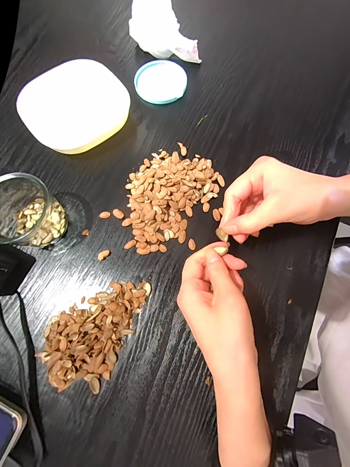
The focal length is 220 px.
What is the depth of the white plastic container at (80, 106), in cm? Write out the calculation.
Opposite edges: (31, 134), (118, 79)
Actual size ≈ 15.1 cm
Size in the image = √((118 - 31)² + (134 - 79)²) = 103 px
Distance from the camera = focal length × actual size / size in the image = 220 × 15.1 / 103 = 32.3 cm
